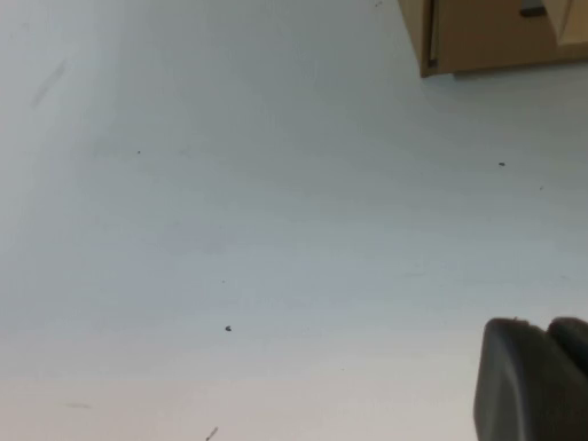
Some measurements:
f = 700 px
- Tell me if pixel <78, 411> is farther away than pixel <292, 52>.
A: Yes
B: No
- B
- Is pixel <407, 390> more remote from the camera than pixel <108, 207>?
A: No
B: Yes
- A
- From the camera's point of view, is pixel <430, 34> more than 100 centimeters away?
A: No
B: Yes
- A
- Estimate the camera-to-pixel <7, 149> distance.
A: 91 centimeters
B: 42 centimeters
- B
